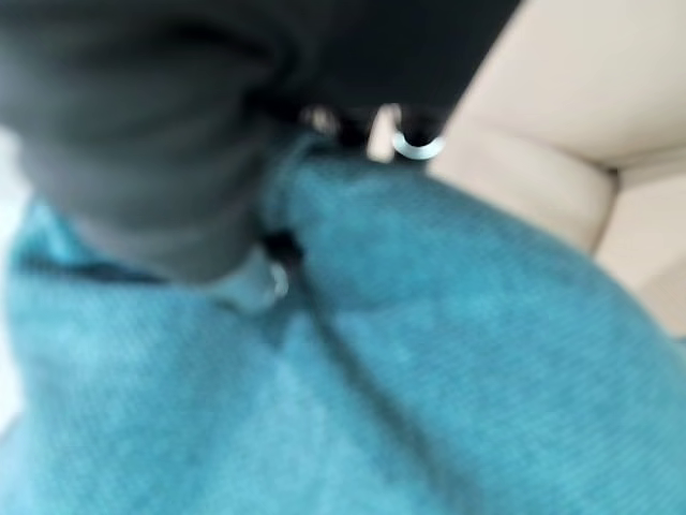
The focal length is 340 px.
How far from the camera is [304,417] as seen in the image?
0.277 feet

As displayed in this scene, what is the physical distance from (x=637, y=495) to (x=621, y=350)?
3.2cm

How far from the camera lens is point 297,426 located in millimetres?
85

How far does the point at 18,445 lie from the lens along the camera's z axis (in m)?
0.081

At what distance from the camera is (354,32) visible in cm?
5.3

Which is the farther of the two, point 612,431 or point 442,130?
point 442,130

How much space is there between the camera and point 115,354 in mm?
81

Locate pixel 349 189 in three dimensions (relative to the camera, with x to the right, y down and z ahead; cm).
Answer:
(0.5, -2.0, 7.8)

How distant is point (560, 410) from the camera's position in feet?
0.249

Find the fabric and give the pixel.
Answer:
(428, 354)

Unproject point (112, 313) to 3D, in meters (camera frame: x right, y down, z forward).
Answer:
(-0.052, 0.010, 0.082)

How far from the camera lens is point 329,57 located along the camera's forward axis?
0.056 metres

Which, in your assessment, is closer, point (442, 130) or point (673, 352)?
point (673, 352)

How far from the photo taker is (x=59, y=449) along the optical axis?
0.079 m

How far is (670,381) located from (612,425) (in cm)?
1.7

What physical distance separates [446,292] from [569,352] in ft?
0.097

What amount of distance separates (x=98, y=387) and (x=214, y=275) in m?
0.043
